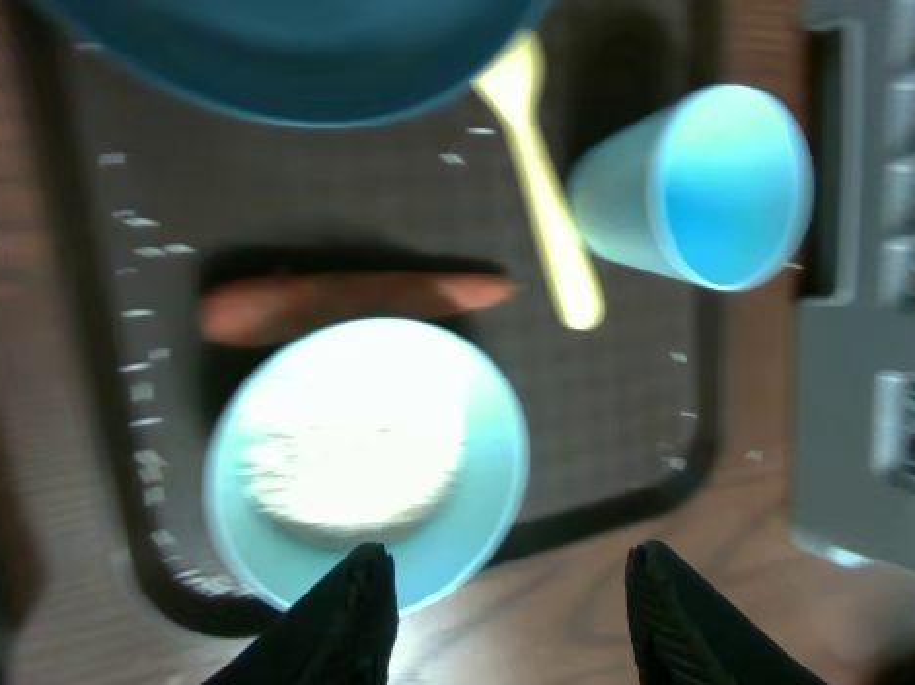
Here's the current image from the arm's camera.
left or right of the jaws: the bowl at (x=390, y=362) left
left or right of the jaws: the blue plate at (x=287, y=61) left
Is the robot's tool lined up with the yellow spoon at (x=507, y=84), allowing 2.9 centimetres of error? no
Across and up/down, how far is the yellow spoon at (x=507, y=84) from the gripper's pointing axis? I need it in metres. right 0.001 metres, up 0.055 metres
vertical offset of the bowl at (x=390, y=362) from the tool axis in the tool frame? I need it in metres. down 0.050 metres
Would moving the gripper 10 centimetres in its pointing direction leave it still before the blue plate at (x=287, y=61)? yes
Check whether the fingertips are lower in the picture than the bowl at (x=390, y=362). yes
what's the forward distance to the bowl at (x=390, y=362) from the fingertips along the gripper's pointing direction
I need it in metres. roughly 0.168 metres
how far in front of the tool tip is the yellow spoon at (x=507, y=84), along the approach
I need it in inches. roughly 9.2 inches
